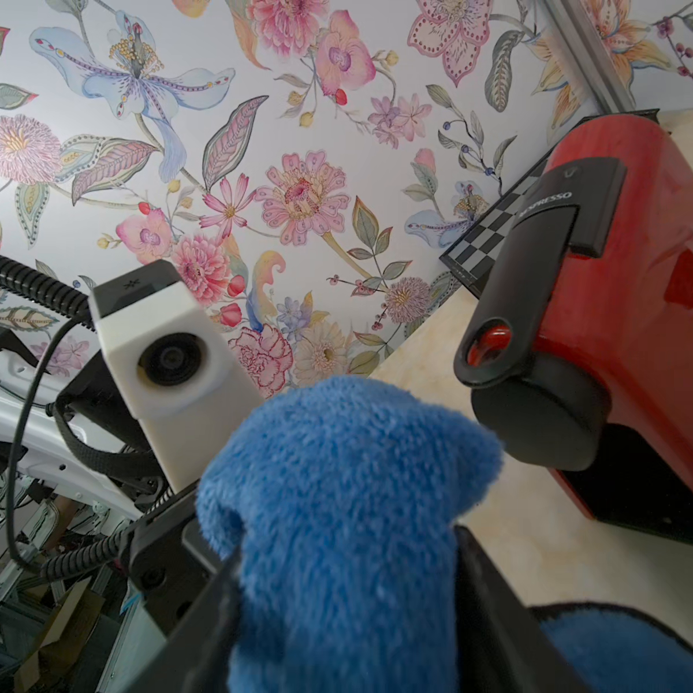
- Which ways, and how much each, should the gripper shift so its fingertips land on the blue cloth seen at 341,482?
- left: 0.4 cm; up: 3.2 cm; back: 0.9 cm
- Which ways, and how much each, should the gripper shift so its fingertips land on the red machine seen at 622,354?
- right: 11.9 cm; up: 0.1 cm; forward: 9.1 cm
